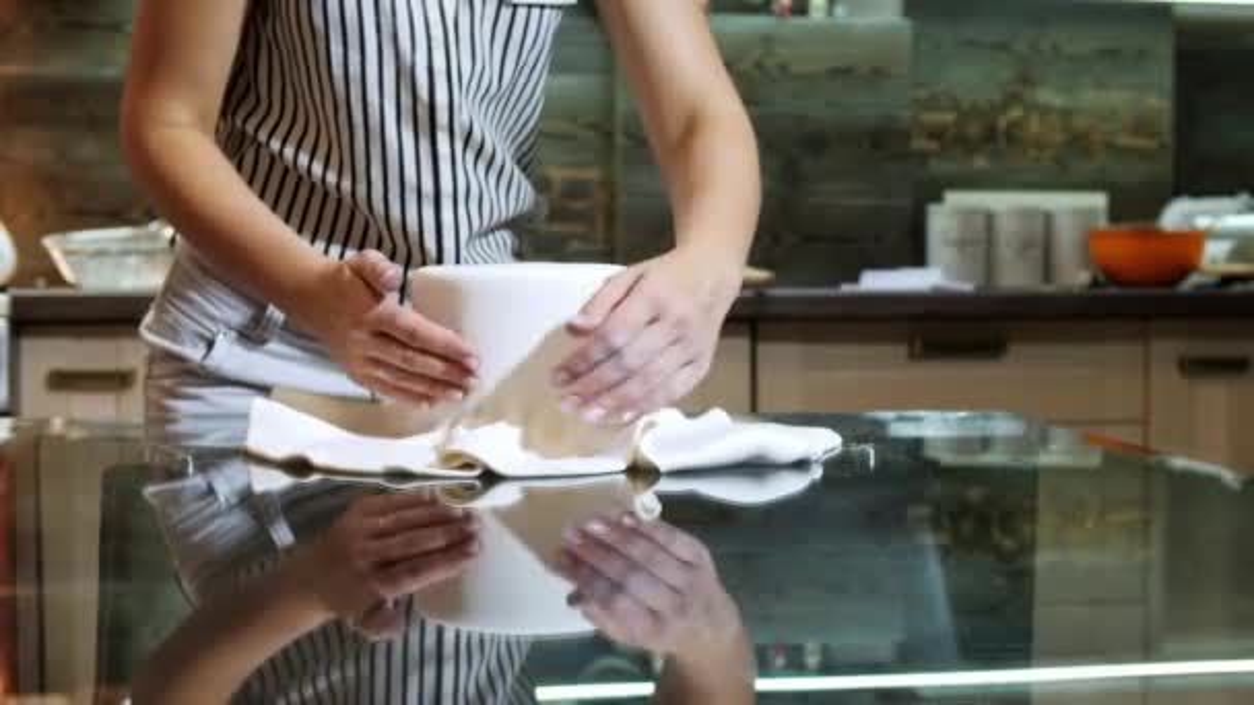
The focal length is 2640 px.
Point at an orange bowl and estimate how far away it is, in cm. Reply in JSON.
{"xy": [1145, 254], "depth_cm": 454.0}
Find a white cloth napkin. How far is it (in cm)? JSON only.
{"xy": [522, 460], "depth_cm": 225.2}
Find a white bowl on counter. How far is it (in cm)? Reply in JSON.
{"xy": [114, 256], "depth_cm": 423.2}
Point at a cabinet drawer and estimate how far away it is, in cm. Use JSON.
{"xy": [955, 370], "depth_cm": 429.4}
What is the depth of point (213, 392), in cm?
269.7
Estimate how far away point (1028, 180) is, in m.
5.050
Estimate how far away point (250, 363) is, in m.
2.677
